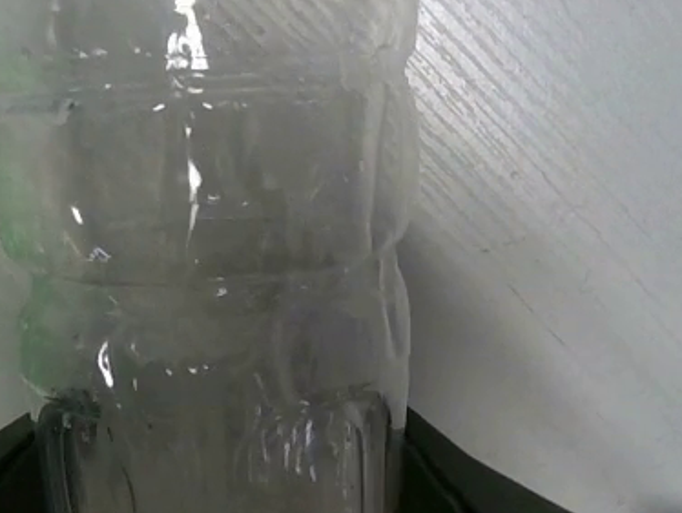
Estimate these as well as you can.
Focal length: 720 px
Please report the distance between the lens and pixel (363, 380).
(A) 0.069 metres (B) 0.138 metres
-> (B)
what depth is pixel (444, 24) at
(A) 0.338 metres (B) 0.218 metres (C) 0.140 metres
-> (C)
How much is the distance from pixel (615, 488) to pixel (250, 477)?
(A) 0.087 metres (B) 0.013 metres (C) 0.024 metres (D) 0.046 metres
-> (A)
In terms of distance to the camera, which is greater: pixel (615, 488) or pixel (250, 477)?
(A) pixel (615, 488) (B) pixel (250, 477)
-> (A)
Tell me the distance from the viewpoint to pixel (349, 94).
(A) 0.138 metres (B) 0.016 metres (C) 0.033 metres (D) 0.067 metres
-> (A)
